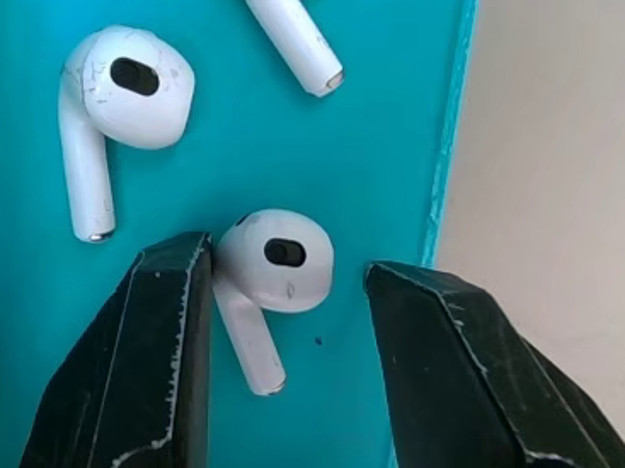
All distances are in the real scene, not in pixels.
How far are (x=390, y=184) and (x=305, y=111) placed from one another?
1.7 cm

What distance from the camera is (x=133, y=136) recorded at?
0.09 metres

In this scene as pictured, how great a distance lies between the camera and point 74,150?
0.09 meters

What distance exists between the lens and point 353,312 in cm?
11.0

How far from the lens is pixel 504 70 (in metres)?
0.10

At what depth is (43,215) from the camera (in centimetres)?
10.0

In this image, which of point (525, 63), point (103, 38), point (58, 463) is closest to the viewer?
point (58, 463)

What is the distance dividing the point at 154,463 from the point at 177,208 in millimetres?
48

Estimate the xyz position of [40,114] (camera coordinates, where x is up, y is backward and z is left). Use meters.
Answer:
(0.017, -0.094, 0.039)

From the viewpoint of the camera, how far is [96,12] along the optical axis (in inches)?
3.58

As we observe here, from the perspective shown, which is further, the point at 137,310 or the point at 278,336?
the point at 278,336

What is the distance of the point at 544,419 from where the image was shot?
0.07 m

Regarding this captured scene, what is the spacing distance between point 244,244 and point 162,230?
14 mm

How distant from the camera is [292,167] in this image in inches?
3.99

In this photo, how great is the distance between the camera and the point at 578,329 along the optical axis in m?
0.12

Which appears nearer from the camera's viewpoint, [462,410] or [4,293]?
[462,410]

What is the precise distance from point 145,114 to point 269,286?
3.0 cm

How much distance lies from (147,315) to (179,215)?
0.089 feet

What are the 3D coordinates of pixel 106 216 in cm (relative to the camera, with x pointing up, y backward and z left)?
(0.2, -9.4, 2.9)

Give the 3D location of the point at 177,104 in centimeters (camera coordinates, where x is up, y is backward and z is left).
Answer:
(1.7, -8.8, 1.8)

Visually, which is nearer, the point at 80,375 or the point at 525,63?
the point at 80,375

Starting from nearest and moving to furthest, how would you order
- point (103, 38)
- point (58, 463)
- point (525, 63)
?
1. point (58, 463)
2. point (103, 38)
3. point (525, 63)

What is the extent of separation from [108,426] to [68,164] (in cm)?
4.5
